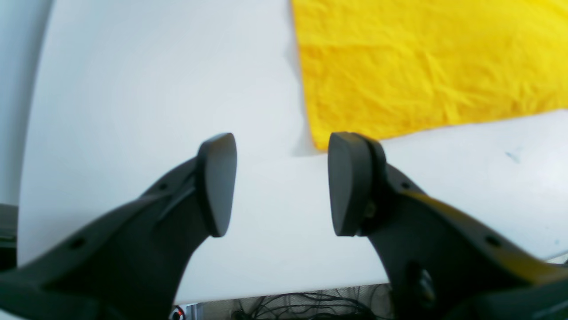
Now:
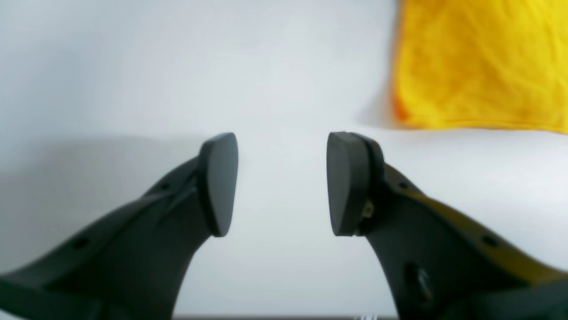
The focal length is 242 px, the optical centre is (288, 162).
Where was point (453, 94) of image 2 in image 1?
[349, 124]
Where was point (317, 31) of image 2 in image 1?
[253, 109]
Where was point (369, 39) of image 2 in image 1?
[286, 105]
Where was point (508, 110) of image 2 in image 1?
[392, 123]
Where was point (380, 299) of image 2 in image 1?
[331, 277]
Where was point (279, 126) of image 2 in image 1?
[239, 170]
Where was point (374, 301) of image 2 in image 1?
[326, 279]
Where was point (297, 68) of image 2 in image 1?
[245, 133]
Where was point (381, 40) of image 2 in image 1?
[293, 104]
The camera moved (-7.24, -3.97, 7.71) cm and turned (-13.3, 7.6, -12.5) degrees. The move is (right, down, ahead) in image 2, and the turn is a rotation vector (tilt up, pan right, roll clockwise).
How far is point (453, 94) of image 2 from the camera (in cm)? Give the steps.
Match in image 1: (349, 124)
Lens distortion: small
Without the rotation = (349, 124) rotated by (13.3, -7.6, 12.5) degrees = (332, 77)
Shift in x = 332 - 453 = -121 px
Pixels from centre = 332 - 288 = 44 px
Depth = (focal length · move right - pixels from centre · move ahead) / shift = (242 · (-7.24) - 44 · 7.71) / (-121) = (-1752.08 - 339.24) / (-121) = -2091.32 / (-121) = 17.3 cm
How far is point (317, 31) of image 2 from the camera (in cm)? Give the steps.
Match in image 1: (253, 109)
Lens distortion: small
Without the rotation = (253, 109) rotated by (13.3, -7.6, 12.5) degrees = (235, 33)
Shift in x = 235 - 317 = -82 px
Pixels from centre = 235 - 288 = -53 px
Depth = (focal length · move right - pixels from centre · move ahead) / shift = (242 · (-7.24) - (-53) · 7.71) / (-82) = (-1752.08 - (-408.63)) / (-82) = -1343.45 / (-82) = 16.4 cm
